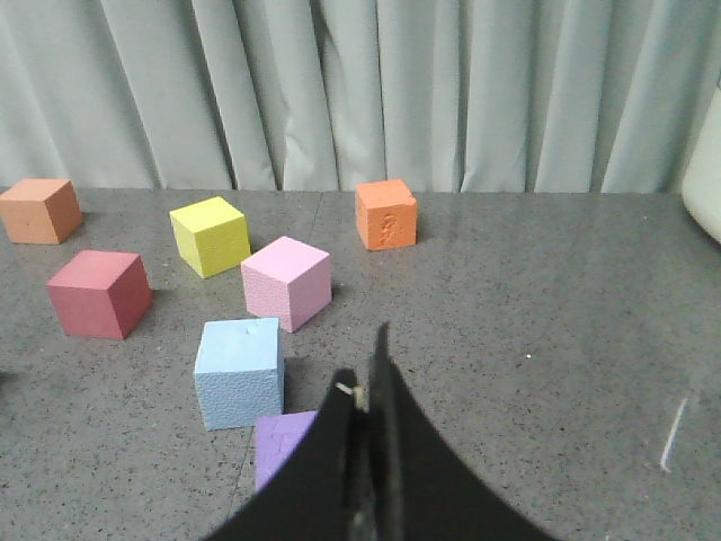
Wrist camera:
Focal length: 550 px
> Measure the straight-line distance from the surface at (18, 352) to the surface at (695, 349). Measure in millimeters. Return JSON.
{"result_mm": 612}
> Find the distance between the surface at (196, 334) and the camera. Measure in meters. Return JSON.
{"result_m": 0.531}
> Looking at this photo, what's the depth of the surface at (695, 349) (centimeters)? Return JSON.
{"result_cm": 49.8}
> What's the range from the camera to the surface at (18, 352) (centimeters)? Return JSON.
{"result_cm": 51.5}
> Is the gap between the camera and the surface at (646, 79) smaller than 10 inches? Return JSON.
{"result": false}
